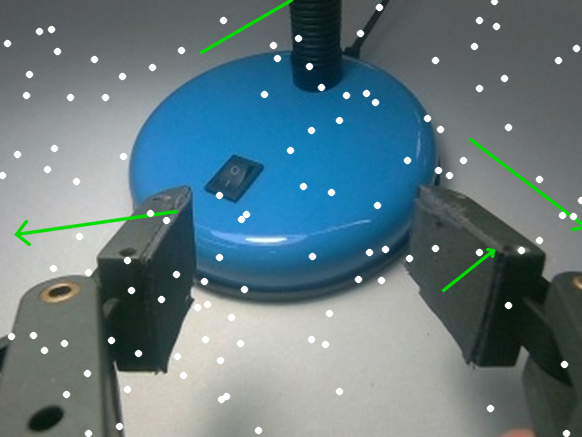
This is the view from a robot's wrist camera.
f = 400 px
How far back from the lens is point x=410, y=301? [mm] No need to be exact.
148
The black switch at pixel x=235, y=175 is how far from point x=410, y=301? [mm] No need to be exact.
82
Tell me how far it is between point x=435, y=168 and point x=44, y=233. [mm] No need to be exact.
178
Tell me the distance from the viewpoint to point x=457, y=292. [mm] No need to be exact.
84
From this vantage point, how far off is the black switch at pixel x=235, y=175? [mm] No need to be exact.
158
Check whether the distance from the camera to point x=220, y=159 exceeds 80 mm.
yes
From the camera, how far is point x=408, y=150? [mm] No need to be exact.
163
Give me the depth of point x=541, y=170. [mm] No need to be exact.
181
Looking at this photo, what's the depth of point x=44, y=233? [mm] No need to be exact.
180
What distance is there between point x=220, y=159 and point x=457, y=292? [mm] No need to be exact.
111
